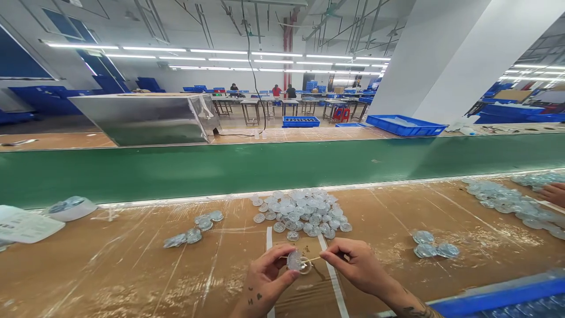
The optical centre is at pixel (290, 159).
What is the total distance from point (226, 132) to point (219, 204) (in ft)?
3.343

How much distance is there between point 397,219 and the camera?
0.484 meters

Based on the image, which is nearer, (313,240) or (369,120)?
(313,240)

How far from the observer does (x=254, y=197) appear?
54.6 centimetres

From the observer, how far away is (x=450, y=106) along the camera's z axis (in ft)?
4.561

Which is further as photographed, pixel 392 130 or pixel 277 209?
pixel 392 130

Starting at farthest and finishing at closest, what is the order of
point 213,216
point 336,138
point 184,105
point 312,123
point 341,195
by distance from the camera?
point 312,123, point 336,138, point 184,105, point 341,195, point 213,216

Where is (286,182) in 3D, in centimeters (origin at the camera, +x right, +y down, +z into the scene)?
(-3.8, 26.7, 123.3)

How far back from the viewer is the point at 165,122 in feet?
2.867

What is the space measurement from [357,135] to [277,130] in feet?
2.415

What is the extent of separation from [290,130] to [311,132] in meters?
0.204

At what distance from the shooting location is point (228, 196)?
56.3cm

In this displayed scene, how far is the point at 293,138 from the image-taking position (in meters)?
1.135

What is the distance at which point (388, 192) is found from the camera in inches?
23.76

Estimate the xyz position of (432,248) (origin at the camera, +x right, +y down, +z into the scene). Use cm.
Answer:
(37.3, 30.7, 36.1)

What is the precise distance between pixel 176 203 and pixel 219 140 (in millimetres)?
771

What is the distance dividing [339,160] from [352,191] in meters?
0.636

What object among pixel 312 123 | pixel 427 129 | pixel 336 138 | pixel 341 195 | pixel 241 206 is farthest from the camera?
pixel 312 123

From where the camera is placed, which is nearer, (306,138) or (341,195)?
(341,195)

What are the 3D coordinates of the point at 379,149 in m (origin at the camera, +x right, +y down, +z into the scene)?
(0.816, -0.131, 1.259)

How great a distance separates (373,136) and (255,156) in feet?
3.547

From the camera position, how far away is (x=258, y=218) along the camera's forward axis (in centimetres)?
45.4

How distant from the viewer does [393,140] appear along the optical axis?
51.01 inches
